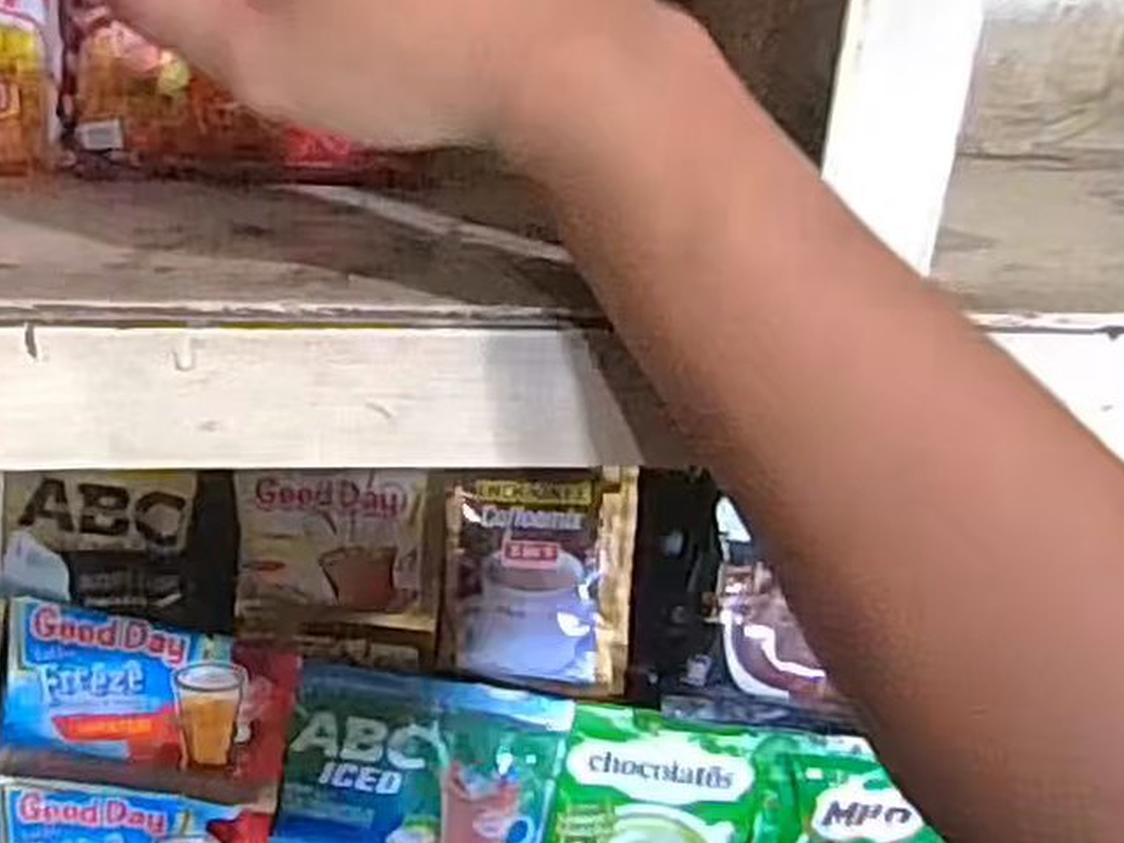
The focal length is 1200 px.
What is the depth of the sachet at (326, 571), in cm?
49.7
